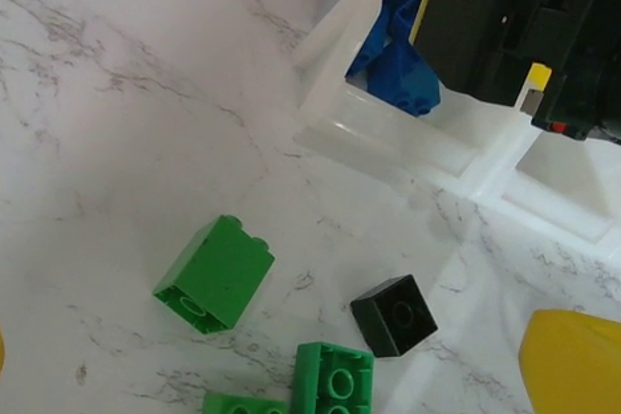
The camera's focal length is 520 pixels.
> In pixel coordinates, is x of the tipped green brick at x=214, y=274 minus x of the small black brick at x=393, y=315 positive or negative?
Negative
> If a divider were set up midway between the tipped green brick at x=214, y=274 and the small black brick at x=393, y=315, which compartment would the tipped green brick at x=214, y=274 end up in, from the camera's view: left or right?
Left
